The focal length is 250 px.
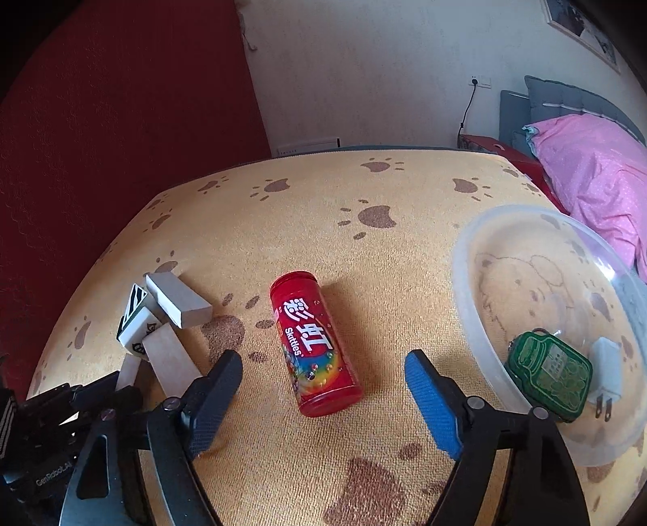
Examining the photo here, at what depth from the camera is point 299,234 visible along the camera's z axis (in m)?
0.24

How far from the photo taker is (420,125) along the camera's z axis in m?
1.20

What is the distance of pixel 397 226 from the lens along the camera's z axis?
22.4 cm

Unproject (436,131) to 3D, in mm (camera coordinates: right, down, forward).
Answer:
(684, -938, 1203)

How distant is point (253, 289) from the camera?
199 millimetres

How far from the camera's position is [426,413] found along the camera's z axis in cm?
8.6

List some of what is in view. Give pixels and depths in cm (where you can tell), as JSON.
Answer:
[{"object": "pink cover", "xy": [595, 170]}, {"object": "white plug", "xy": [607, 372]}, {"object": "clear plastic bowl", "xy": [477, 291]}, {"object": "yellow paw-print carpet", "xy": [324, 211], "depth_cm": 25.9}, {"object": "red wall", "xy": [121, 121]}, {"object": "green tin", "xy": [550, 374]}]

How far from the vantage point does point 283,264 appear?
0.697 ft

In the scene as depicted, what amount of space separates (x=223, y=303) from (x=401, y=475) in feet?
0.58

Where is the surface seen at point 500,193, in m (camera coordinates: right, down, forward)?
(0.227, -0.119, 0.247)

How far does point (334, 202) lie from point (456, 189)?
154mm

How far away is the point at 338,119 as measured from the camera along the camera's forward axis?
1.26 m

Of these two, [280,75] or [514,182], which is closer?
[514,182]

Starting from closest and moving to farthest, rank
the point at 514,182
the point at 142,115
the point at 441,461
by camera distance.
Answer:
1. the point at 441,461
2. the point at 514,182
3. the point at 142,115

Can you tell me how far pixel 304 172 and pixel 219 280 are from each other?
0.718ft

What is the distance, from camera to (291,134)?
1.35 meters

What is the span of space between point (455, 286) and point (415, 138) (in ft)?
5.01

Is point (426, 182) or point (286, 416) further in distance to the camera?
point (426, 182)
